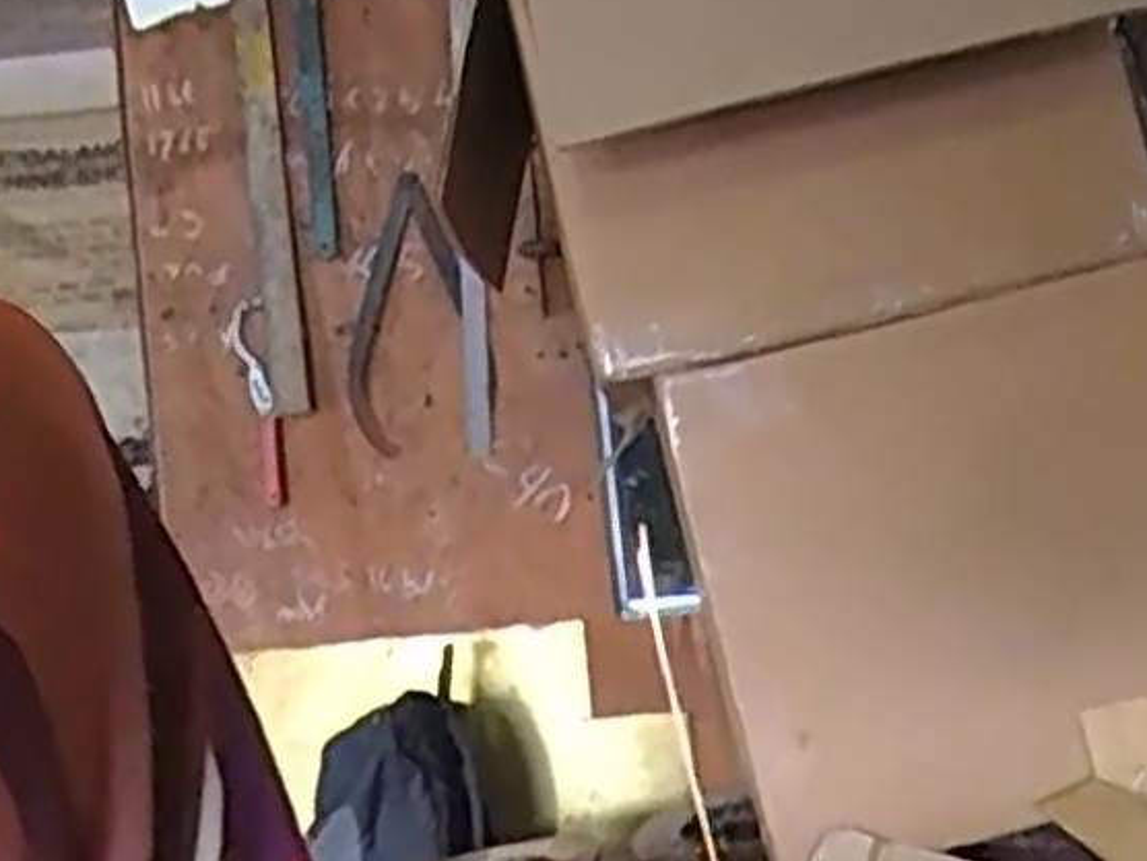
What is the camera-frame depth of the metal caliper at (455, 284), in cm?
187.7
